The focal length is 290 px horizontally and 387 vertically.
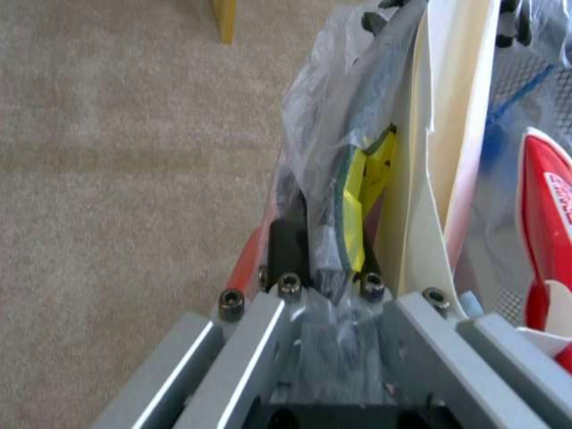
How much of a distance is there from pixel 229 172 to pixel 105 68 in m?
0.288

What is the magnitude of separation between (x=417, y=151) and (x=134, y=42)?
2.210ft

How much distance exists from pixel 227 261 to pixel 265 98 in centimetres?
33.2

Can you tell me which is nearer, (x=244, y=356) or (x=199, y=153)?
(x=244, y=356)

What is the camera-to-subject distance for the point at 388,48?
0.405 feet

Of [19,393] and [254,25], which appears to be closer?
[19,393]

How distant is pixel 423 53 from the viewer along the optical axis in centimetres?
12.3

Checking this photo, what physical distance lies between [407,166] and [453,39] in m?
0.049

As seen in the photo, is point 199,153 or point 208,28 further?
point 208,28

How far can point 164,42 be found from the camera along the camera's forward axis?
64.4 centimetres

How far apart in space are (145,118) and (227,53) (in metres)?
0.253

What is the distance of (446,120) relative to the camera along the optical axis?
0.128 m

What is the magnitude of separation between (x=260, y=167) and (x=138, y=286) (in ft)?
0.907

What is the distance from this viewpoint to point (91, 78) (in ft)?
1.770

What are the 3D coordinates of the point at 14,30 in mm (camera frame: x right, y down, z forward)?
(-508, -258, 543)

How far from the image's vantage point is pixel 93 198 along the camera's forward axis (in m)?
0.445

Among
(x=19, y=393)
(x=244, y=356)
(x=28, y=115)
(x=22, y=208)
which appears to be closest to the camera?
(x=244, y=356)

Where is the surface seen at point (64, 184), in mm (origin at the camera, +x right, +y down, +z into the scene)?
(-337, -34, 441)

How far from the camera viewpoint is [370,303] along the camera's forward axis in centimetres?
9.7

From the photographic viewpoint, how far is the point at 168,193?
488mm

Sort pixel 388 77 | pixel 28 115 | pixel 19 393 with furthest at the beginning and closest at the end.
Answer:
pixel 28 115 → pixel 19 393 → pixel 388 77

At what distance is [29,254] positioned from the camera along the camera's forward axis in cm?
38.7

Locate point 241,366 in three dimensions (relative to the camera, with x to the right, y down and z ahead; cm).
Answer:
(-1.1, 2.7, 6.9)
